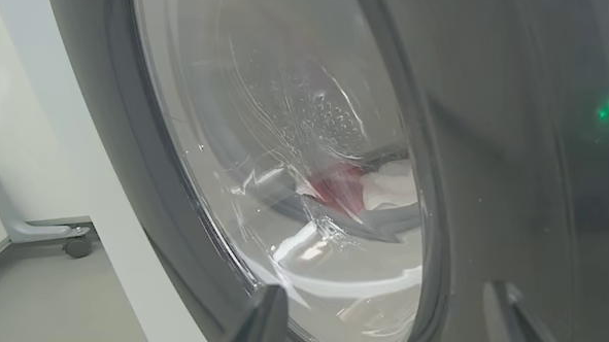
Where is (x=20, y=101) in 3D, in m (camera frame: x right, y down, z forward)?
(-0.534, -0.127, 1.062)

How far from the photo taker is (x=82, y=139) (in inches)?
19.95

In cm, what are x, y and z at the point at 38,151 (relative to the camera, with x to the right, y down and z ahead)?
(-52.6, -3.3, 110.3)

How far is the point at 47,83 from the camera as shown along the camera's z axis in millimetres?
484

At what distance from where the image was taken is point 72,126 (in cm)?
50.0

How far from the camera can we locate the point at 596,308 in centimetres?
10.7

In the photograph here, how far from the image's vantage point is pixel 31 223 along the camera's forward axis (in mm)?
1172

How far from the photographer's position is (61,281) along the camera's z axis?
99.4 centimetres

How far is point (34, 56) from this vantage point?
0.47 metres

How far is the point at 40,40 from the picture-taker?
0.47m

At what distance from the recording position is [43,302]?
3.030ft
